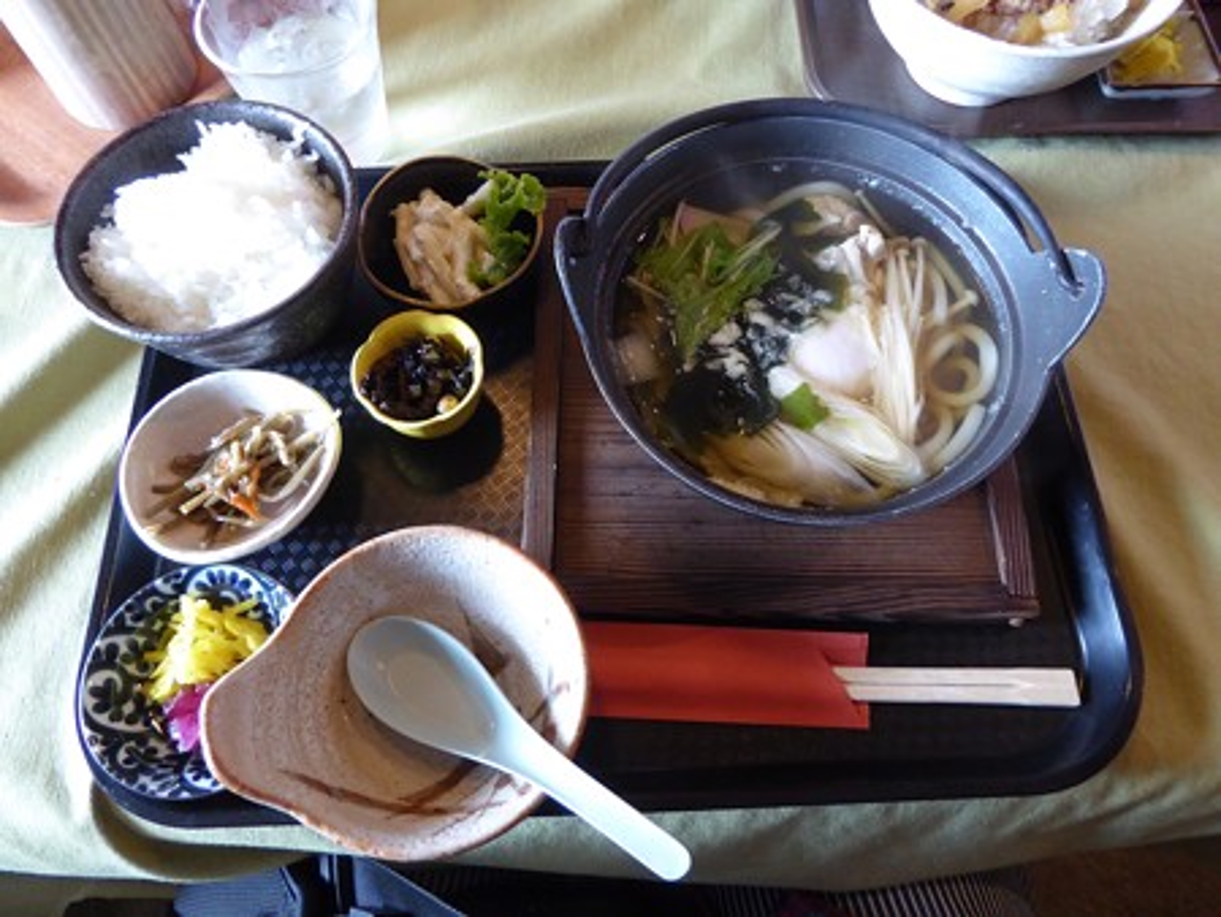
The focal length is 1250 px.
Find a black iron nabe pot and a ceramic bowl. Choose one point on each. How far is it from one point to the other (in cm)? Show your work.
Black iron nabe pot: pixel (904, 202), depth ≈ 54.6 cm
Ceramic bowl: pixel (362, 752), depth ≈ 45.5 cm
Difference across the image ≈ 30.9 cm
Depth difference = 54.6 - 45.5 = 9.1 cm
Total distance = √(difference across the image² + depth difference²) = √(30.9² + 9.1²) = 32.2 cm
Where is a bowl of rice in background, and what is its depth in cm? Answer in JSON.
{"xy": [212, 234], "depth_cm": 55.0}
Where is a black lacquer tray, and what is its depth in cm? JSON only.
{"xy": [701, 758], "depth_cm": 48.4}
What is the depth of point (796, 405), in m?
0.534
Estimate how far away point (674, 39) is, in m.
0.654
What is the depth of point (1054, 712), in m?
0.490
